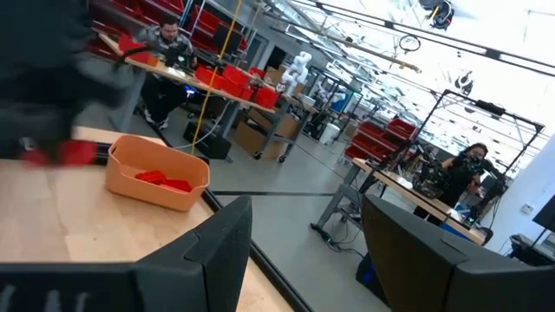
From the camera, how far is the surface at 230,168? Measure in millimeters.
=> 3139 mm.
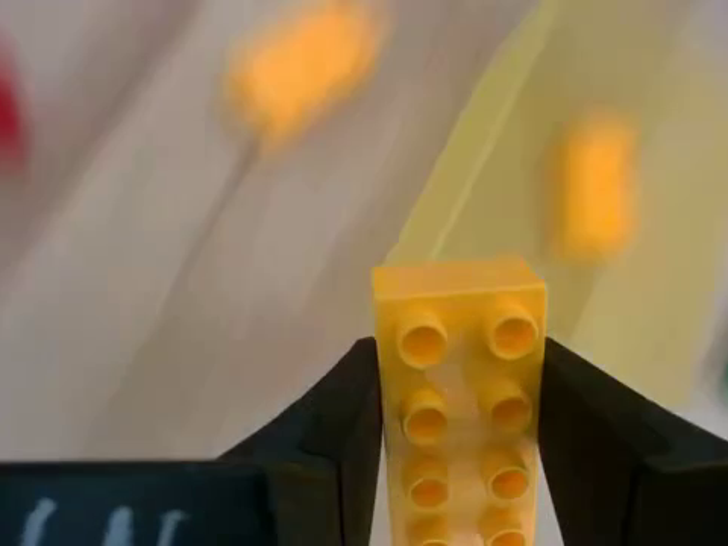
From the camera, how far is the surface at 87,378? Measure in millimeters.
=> 177 mm.
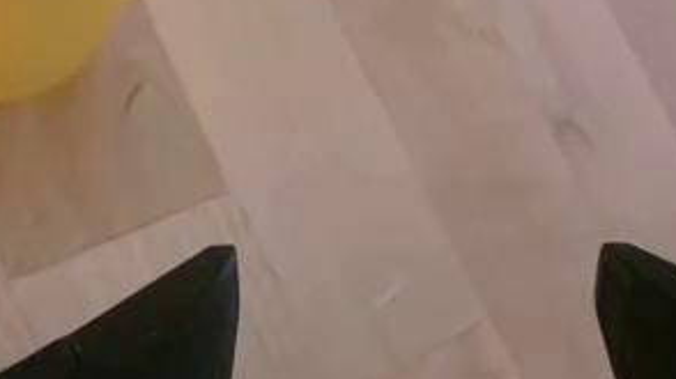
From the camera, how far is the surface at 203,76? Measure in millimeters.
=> 165 mm.
